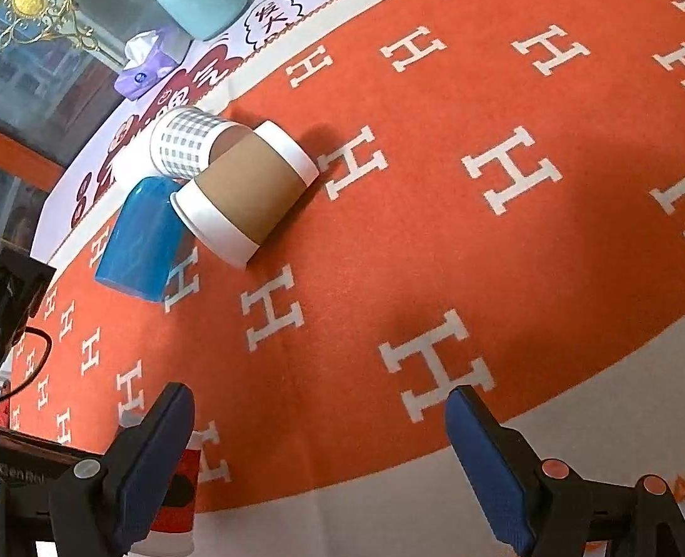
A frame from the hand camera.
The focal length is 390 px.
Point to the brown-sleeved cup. (245, 189)
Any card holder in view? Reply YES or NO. NO.
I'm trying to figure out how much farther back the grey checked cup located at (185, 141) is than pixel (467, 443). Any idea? 20.3 cm.
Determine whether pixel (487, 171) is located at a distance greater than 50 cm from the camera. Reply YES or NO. NO.
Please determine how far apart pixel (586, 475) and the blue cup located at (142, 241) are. 37.0 cm.
